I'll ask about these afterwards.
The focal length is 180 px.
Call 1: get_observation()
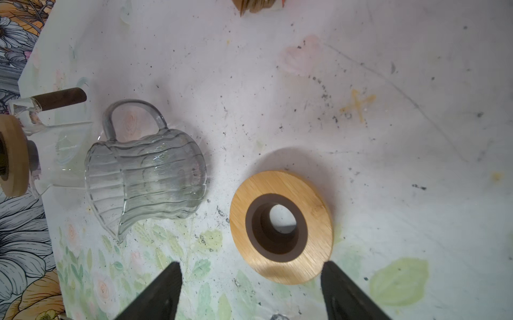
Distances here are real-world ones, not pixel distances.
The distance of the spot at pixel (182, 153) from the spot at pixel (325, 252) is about 16.5 cm.
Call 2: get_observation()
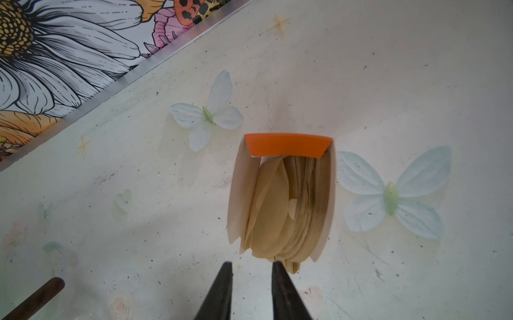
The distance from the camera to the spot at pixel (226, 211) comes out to 24.0 cm.
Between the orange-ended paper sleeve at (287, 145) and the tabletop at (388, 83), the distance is 17.4 cm.
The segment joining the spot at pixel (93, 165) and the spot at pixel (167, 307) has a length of 25.7 cm.
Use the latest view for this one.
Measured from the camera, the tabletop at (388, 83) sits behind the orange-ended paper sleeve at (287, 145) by 8.7 cm.
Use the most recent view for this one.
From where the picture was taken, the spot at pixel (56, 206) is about 33.5 cm away.
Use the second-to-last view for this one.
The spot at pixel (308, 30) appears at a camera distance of 16.1 cm.
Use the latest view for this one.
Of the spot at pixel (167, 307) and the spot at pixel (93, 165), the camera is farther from the spot at pixel (93, 165).
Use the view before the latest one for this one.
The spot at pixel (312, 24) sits 15.9 cm from the camera.
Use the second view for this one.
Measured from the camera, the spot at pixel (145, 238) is 27.3 cm away.
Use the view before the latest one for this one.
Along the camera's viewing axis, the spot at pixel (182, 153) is 19.5 cm out.
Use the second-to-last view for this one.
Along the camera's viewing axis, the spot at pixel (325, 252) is 14.5 cm out.
